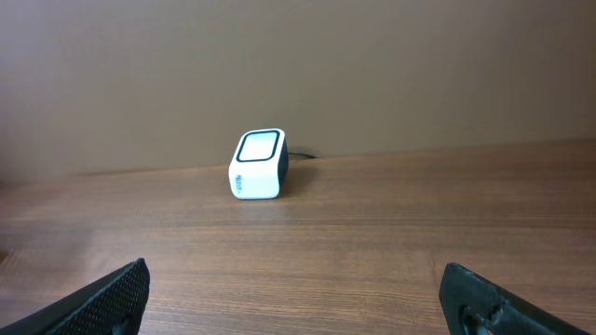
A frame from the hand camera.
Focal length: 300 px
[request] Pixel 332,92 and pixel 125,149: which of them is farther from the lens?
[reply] Pixel 125,149.
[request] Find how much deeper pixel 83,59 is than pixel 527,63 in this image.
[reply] 14.7 cm.
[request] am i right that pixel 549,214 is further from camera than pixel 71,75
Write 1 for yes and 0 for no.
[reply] 0
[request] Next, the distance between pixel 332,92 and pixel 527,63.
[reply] 32.3 cm.
